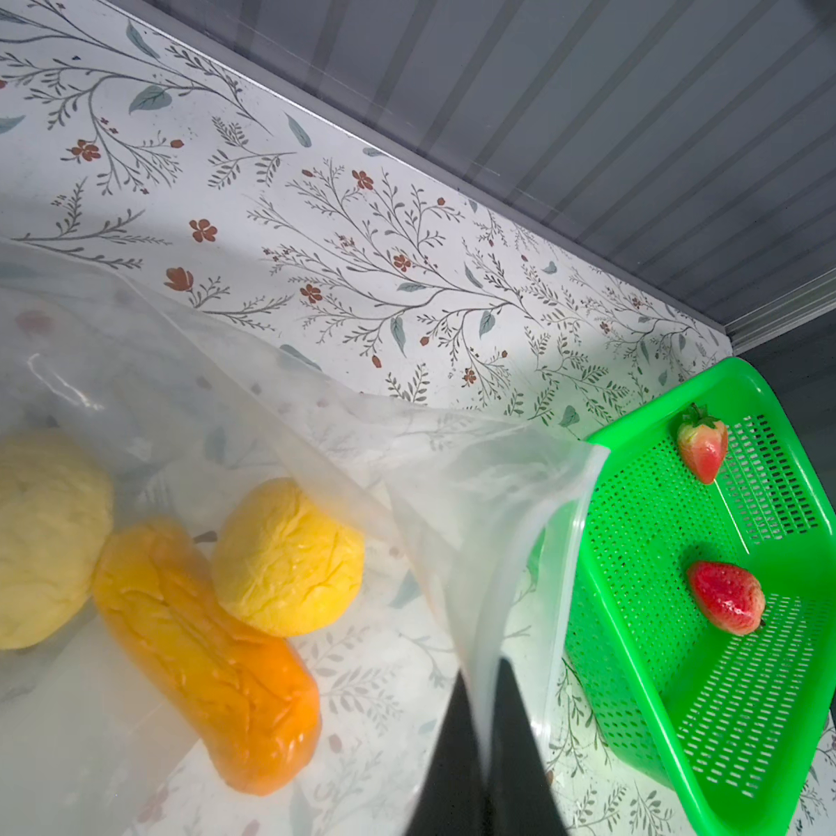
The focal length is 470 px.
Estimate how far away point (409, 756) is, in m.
0.278
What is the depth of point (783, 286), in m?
0.704
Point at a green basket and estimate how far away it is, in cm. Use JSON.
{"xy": [711, 706], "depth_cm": 39.7}
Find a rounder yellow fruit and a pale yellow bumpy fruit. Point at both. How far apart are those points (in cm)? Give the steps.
Rounder yellow fruit: at (288, 559), depth: about 17.9 cm
Pale yellow bumpy fruit: at (1, 524), depth: about 16.5 cm
Difference across the image: about 9.7 cm
Depth difference = 17.9 - 16.5 = 1.4 cm
Total distance = sqrt(difference across the image^2 + depth difference^2) = sqrt(9.7^2 + 1.4^2) = 9.8 cm
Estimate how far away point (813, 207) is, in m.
0.566
